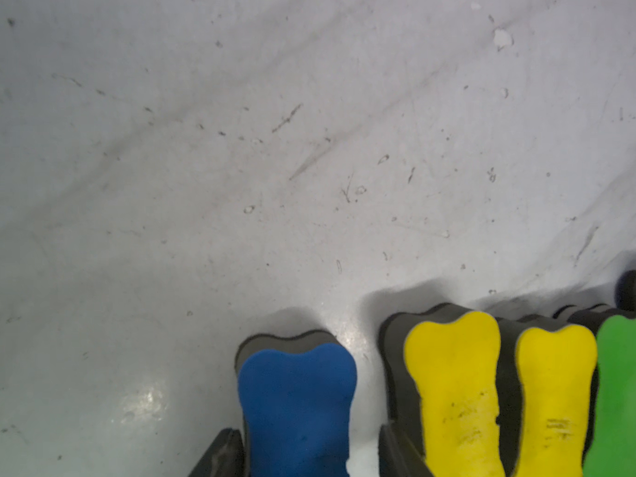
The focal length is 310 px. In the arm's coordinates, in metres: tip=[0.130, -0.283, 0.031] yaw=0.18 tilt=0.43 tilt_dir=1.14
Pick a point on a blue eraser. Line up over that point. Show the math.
Blue eraser: at (296, 465)
Spot straight below the gripper: (302, 439)
Error right in the picture: about -0.003 m
Error up in the picture: about -0.002 m
Picture right, in the arm's axes = (cos(yaw), sin(yaw)) = (cos(0.18), sin(0.18)) = (0.984, 0.179)
Picture up, in the arm's axes = (-sin(yaw), cos(yaw)) = (-0.179, 0.984)
Move = error right * picture right + error up * picture up = -0.003 * (0.984, 0.179) + (-0.002) * (-0.179, 0.984) = (-0.003, -0.003) m
New position = tip + move = (0.130, -0.283) + (-0.003, -0.003) = (0.127, -0.286) m
Distance to move = sqrt((-0.003)^2 + (-0.003)^2) = 0.004 m
Lined up before the move (within 0.02 m)? 0.004 < 0.02, so yes
